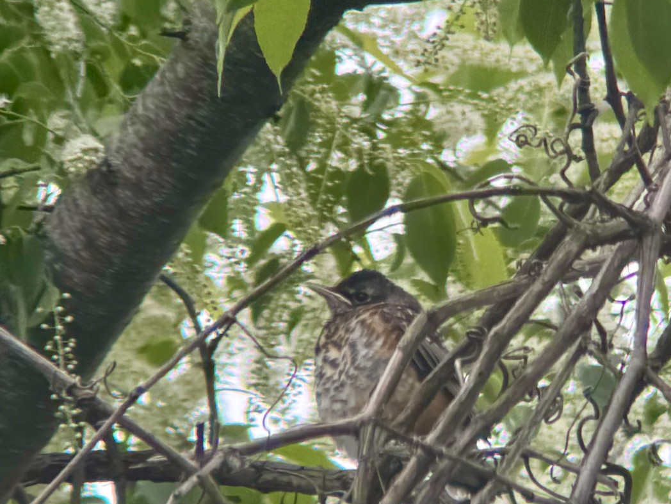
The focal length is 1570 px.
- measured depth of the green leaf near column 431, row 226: 1119 mm
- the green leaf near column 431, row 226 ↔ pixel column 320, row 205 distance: 95 mm
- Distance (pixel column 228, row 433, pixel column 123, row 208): 176 mm
